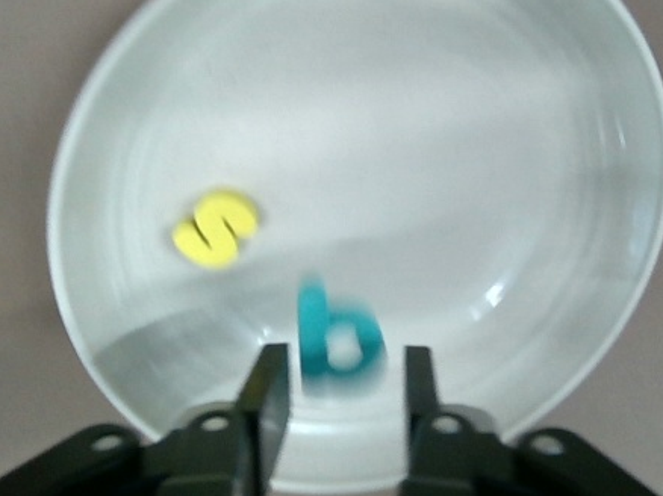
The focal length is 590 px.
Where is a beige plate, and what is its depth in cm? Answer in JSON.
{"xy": [610, 93], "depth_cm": 20.0}
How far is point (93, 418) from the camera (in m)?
0.204
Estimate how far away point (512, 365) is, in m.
0.236
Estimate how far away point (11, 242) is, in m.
0.177
